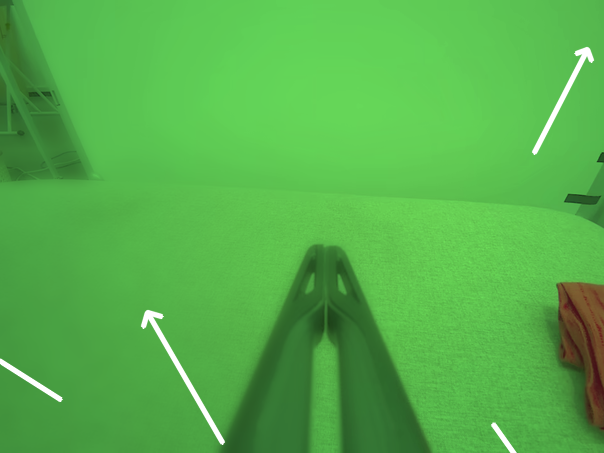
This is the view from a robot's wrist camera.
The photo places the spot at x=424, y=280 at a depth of 31.0 centimetres.
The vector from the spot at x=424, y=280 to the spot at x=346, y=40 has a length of 44.7 centimetres.
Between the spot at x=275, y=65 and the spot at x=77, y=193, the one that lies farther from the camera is the spot at x=275, y=65.
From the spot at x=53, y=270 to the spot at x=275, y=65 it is 48.5 centimetres.
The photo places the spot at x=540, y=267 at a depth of 32.8 centimetres.
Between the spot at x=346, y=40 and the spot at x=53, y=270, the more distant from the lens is the spot at x=346, y=40.
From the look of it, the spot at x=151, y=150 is 76.3 centimetres from the camera.
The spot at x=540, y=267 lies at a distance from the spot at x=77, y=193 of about 64.8 centimetres.
